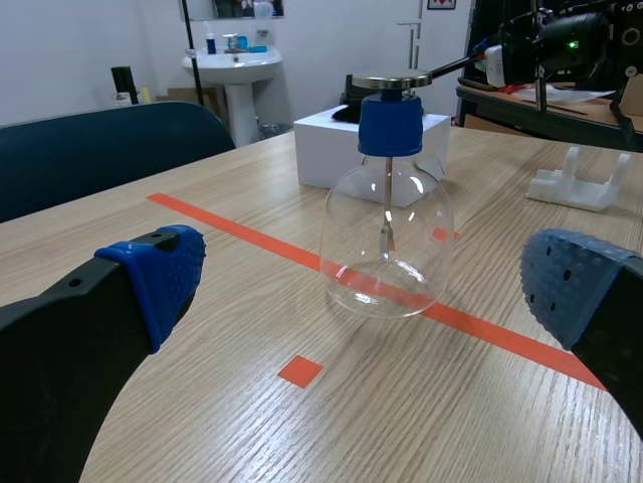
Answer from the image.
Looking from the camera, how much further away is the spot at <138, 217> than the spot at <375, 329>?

approx. 16.0 cm

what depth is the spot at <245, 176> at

approx. 53.8 cm

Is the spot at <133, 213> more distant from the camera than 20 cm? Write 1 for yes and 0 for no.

1

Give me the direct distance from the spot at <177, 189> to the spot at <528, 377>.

approx. 43.6 cm

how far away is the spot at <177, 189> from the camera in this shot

approx. 50.0 cm

